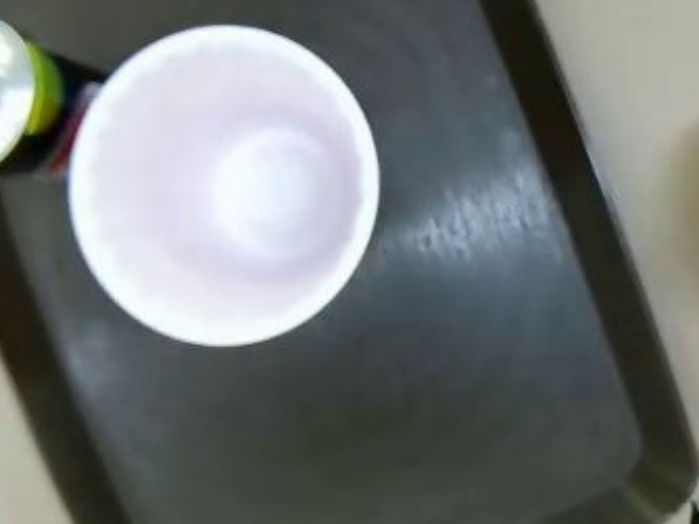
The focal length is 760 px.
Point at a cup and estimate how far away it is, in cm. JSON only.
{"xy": [224, 172], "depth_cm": 32.6}
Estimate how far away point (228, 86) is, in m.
0.264
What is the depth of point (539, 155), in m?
0.338
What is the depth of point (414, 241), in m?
0.336
